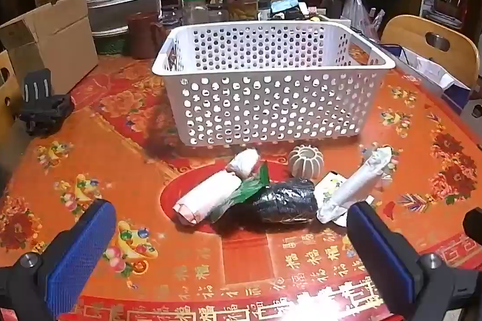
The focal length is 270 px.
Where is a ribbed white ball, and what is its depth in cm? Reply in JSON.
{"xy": [306, 161], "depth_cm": 29.9}
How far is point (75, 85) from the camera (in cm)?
56.1
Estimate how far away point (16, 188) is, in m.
0.30
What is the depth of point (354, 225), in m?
0.09
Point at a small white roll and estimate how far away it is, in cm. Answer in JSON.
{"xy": [245, 163], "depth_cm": 31.6}
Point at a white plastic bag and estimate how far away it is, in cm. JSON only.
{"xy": [360, 182], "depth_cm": 24.0}
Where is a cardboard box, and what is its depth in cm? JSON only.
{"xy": [51, 45], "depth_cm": 45.1}
